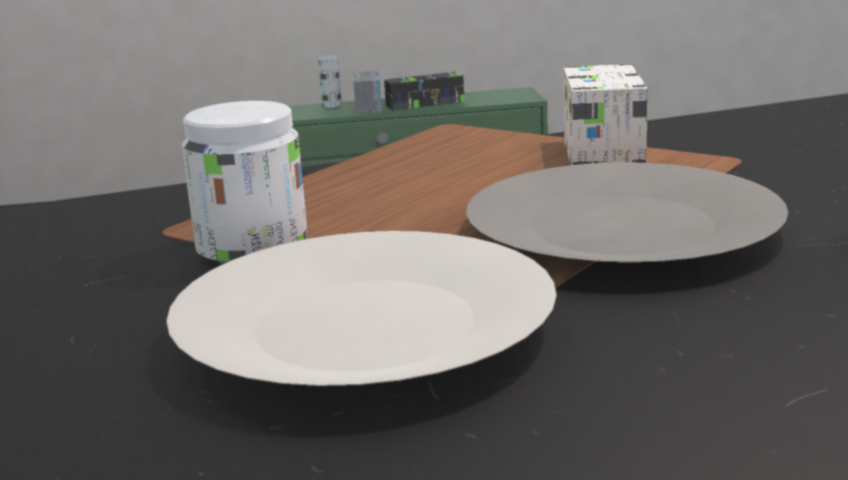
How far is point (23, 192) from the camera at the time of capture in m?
3.857

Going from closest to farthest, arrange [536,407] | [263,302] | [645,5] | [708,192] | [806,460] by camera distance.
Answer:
[806,460] → [536,407] → [263,302] → [708,192] → [645,5]

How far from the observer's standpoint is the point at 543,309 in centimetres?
61.2

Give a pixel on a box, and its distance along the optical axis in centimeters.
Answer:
[605,114], 92.5 centimeters

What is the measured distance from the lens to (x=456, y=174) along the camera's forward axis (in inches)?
37.78

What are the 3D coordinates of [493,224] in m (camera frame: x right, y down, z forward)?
(0.051, -0.011, 0.779)

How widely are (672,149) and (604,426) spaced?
0.531 meters

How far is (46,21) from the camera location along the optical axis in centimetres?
367.0

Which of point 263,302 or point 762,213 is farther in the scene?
point 762,213

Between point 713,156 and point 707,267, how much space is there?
0.279 metres

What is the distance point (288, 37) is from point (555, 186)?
10.015 ft

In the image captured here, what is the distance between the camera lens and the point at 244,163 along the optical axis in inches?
28.93

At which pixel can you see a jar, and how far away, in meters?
(243, 179), 0.738 meters

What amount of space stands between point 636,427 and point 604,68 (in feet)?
1.798

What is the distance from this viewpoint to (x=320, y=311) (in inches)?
26.36

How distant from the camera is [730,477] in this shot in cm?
47.9

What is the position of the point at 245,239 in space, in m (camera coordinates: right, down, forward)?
(-0.127, 0.000, 0.753)

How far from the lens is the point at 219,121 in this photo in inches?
29.07

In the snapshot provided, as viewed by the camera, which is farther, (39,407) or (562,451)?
(39,407)
